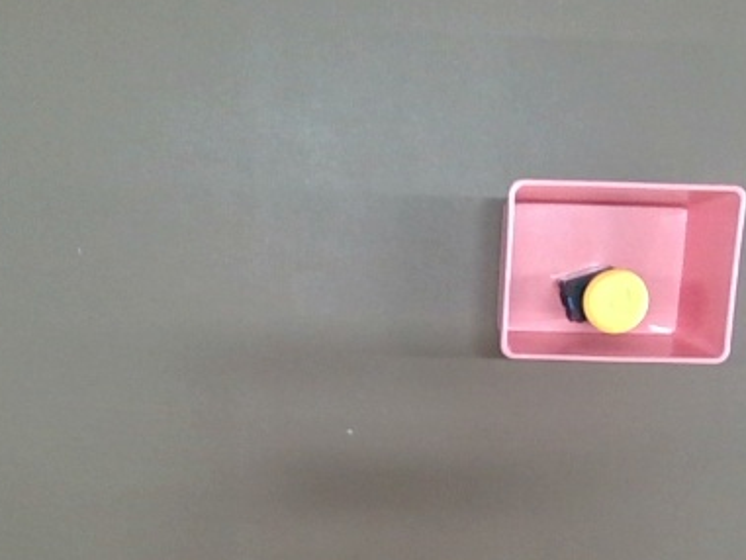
What should the robot do to move the pink box at (676,233) to where the yellow button at (615,300) is? Give the distances along the camera's left/right, up/down and forward/back.
[1] right: 6.7cm, down: 5.6cm, back: 7.7cm
[2] right: 6.7cm, up: 5.6cm, back: 7.7cm
[3] left: 6.7cm, down: 5.6cm, back: 7.7cm
[4] left: 6.7cm, up: 5.6cm, back: 7.7cm

3

Is the yellow button less broad than 2cm?
[1] Yes
[2] No

2

